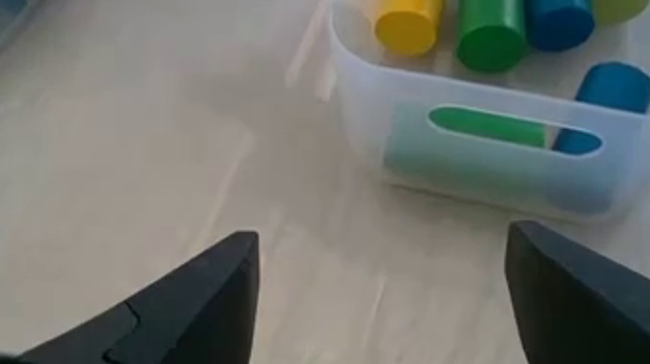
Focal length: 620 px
### Pixel <392, 263> farther than pixel <557, 297> by, in centimeters? Answer in a sentence.
Measured from the camera, pixel <392, 263> sits behind pixel <557, 297> by 16.3 centimeters.

### please estimate depth for pixel <533, 313>
Answer in centimeters. Answer in a sentence.
Measured from the camera, pixel <533, 313> is 9.6 centimeters away.

### Where along the depth axis is pixel <284, 87>, counting from the camera, in centimeters? Answer in a sentence.
Pixel <284, 87> lies at roughly 29.9 centimeters from the camera.

### Can you estimate how far pixel <557, 297> is from pixel <284, 87>, in centimeters? Answer in a sentence.
The distance from pixel <284, 87> to pixel <557, 297> is 22.6 centimeters.

### Would you say pixel <493, 167> is behind pixel <116, 129>, depth-wise, from the camera's view? Return a boolean.
False

### Pixel <116, 129> is how far from pixel <392, 263>, in centimeters? Answer in a sentence.
The distance separating pixel <392, 263> and pixel <116, 129> is roughly 14.2 centimeters.

### Depth of pixel <263, 280> from the viewer, in centimeters? Answer in a sentence.
The distance from the camera to pixel <263, 280> is 24.9 centimeters.

